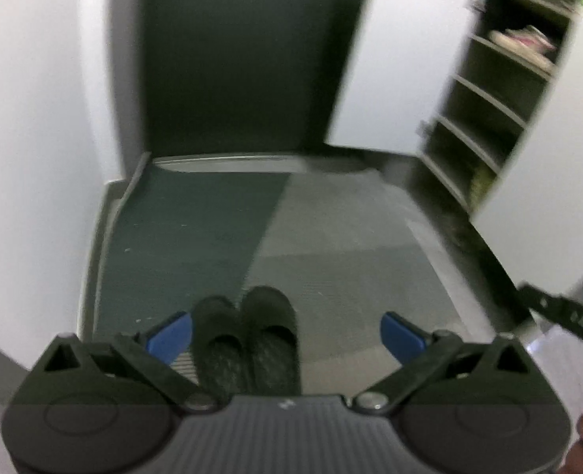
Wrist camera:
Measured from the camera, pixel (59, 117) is 43.0 cm away.
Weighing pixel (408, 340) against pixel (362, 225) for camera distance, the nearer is pixel (408, 340).
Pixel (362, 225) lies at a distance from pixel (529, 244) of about 53.4 cm.
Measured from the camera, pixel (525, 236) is 63.2 cm away.
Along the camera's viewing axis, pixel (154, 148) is 94.5 cm out.
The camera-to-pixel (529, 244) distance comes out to 62.0 cm.
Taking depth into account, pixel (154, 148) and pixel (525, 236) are 122.3 cm apart.
